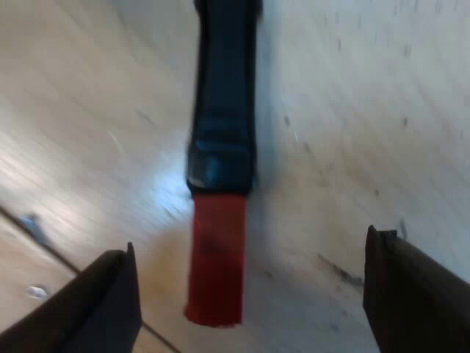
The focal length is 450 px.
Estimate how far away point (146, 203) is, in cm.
17.8
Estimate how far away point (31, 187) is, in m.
0.175
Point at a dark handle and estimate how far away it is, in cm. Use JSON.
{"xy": [222, 148], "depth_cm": 15.4}
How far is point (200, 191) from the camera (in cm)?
15.3
